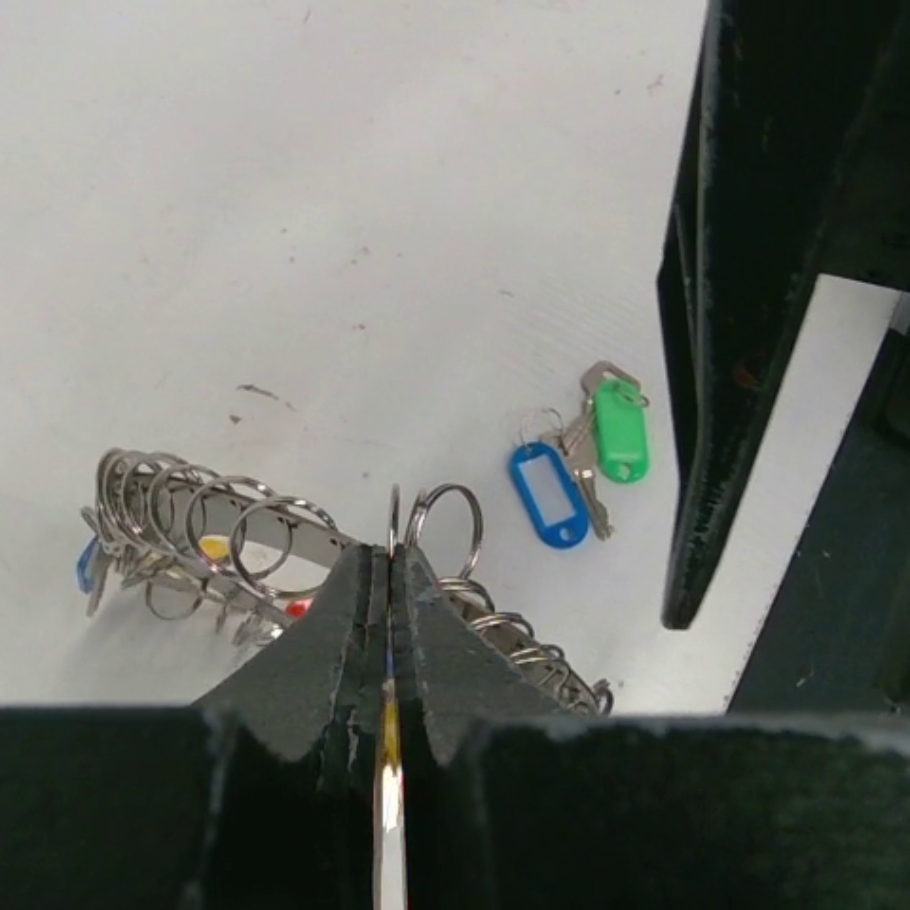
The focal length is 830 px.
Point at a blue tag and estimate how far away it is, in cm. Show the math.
Location: (552, 501)
Edge pixels: (527, 443), (573, 545)
Apparent size = sqrt((573 - 527)^2 + (545 - 443)^2) = 112 px
Real size ≈ 4.8 cm
Distance from the camera = focal length * real size / apparent size = 830 * 4.8 / 112 = 35.6 cm
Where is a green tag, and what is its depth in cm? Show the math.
Location: (620, 402)
Edge pixels: (620, 379), (623, 481)
Apparent size = sqrt((623 - 620)^2 + (481 - 379)^2) = 102 px
Real size ≈ 4.7 cm
Distance from the camera = focal length * real size / apparent size = 830 * 4.7 / 102 = 38.2 cm
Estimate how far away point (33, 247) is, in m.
0.372
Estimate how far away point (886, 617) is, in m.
0.358
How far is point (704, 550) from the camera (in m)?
0.139
